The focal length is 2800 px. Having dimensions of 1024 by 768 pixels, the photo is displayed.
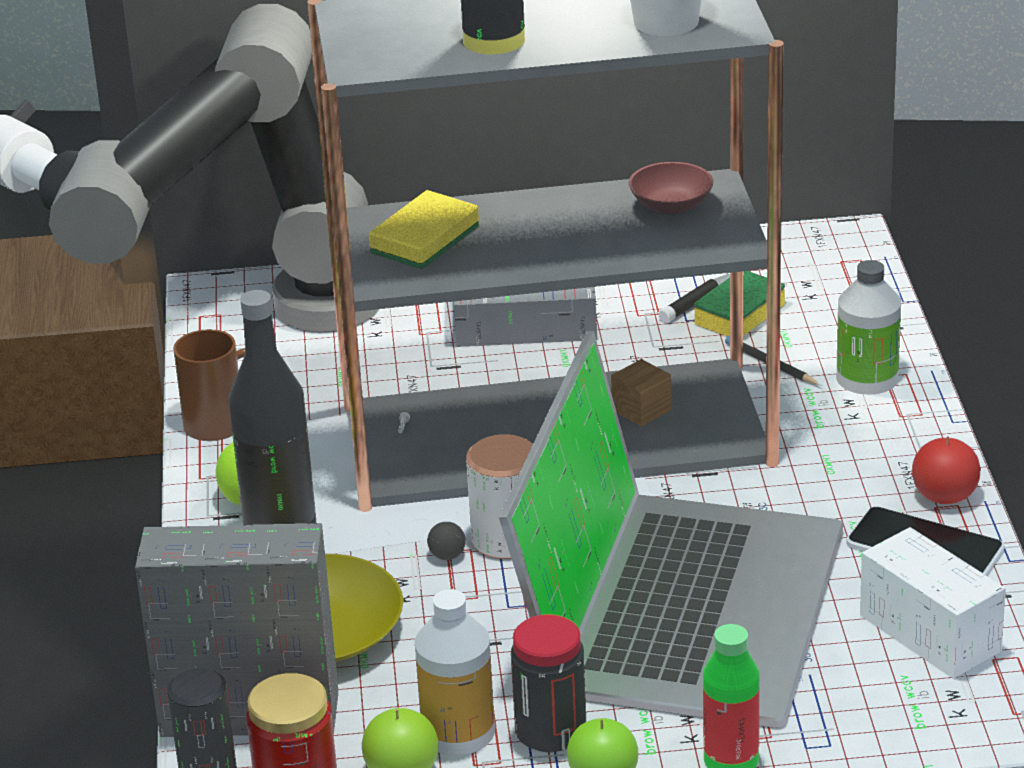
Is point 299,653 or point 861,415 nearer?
point 299,653

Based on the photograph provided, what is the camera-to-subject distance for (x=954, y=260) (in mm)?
4941

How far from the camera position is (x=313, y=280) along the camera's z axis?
3236mm

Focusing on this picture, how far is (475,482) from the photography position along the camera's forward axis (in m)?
2.837

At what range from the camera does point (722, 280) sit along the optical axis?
3303 millimetres

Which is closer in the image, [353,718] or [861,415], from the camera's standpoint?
[353,718]

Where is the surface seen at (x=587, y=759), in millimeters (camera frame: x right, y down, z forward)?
(69, 341, 2542)

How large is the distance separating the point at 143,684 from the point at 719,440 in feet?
4.341

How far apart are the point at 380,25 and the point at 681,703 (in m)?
0.738

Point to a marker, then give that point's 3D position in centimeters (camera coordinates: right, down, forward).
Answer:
(689, 299), at (20.7, -9.8, 326.3)

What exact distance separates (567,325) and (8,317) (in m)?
1.496

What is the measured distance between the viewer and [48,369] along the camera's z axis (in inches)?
174.25

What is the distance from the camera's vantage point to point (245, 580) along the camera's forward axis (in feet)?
8.398

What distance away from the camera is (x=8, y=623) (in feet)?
13.701

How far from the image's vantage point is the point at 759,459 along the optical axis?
2.997m

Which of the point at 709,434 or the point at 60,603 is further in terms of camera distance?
the point at 60,603

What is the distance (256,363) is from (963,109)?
9.405 feet

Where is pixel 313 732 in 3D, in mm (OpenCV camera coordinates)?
(-179, 315, 2529)
